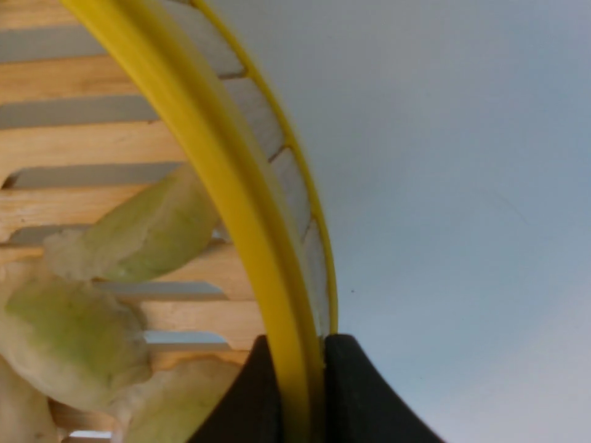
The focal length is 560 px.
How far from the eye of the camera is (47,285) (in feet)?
0.443

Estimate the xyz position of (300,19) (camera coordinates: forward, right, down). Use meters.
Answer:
(0.236, 0.002, -0.085)

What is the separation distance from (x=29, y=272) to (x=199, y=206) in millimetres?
49

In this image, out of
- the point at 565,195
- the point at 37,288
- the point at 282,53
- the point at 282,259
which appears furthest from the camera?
the point at 565,195

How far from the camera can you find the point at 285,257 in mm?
84

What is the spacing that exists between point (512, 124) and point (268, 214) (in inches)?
7.95

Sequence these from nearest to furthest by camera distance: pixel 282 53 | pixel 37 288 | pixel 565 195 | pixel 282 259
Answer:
pixel 282 259
pixel 37 288
pixel 282 53
pixel 565 195

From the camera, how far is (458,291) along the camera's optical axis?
0.269 m

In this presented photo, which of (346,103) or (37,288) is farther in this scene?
(346,103)

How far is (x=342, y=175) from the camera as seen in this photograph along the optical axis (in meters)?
0.252

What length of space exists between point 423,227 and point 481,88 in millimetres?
66

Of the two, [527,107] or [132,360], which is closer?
[132,360]

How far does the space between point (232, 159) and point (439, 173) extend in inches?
7.54

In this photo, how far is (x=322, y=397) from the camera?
0.093 metres

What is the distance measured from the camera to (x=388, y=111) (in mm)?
247

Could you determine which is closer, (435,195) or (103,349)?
(103,349)

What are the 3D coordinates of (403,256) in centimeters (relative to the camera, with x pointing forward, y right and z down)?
(26.3, 5.1, 1.7)

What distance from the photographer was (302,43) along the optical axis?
238 millimetres

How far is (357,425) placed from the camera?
8.0 cm

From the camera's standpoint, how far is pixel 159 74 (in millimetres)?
75

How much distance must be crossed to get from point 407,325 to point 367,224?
0.055m

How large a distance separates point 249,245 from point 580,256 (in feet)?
0.767

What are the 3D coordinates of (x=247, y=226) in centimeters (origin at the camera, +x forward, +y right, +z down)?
(8.1, -0.7, 0.1)
